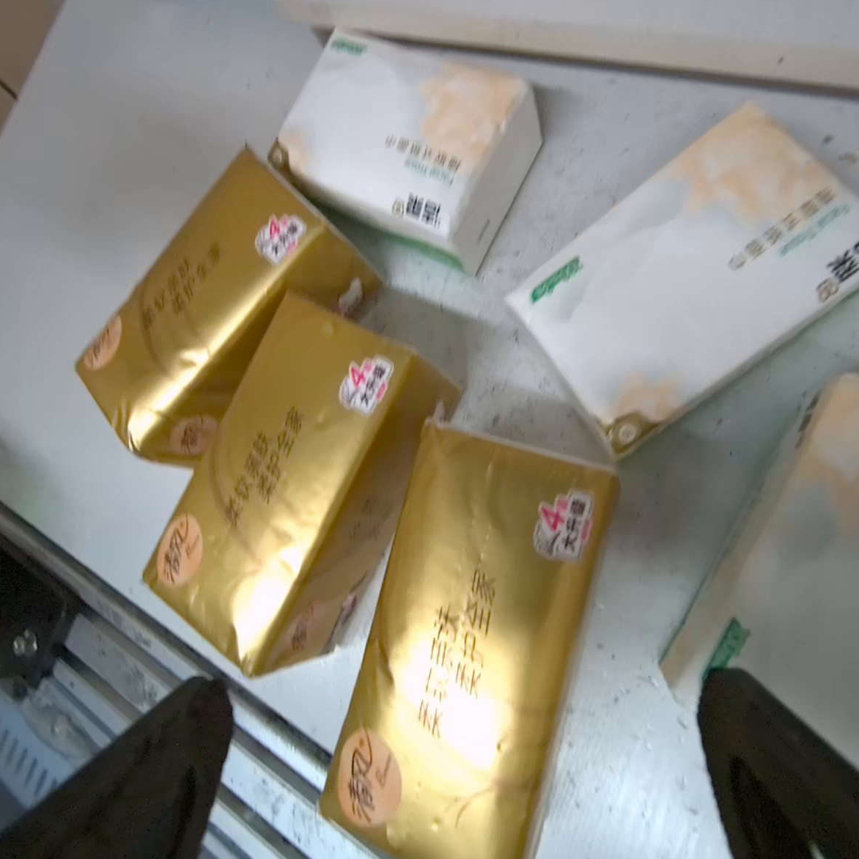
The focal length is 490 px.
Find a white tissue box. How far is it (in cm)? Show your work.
Location: (410, 134)
Edges: (303, 86), (518, 186)
Span in the image = √((518 − 303)² + (186 − 86)²) = 237 px
True span ≈ 14.0 cm
Depth = focal length × true span ÷ span in the image = 490 × 14.0 ÷ 237 = 28.9 cm
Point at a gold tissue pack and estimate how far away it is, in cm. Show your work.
Location: (440, 760)
Edges: (370, 632), (565, 684)
Span in the image = √((565 − 370)² + (684 − 632)²) = 202 px
True span ≈ 7.9 cm
Depth = focal length × true span ÷ span in the image = 490 × 7.9 ÷ 202 = 19.2 cm
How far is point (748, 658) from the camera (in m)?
0.18
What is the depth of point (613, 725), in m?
0.24
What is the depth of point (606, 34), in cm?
23.1
